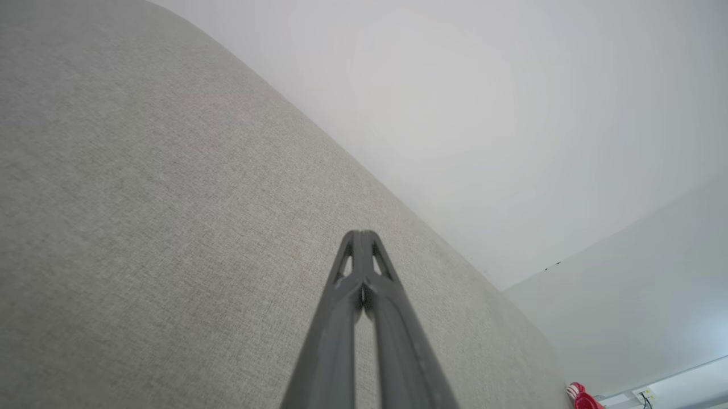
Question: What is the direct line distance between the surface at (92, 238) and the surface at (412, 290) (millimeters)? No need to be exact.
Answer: 273 mm.

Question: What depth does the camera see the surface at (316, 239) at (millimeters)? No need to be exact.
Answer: 263 mm.

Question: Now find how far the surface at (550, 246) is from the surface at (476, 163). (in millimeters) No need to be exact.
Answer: 346 mm.

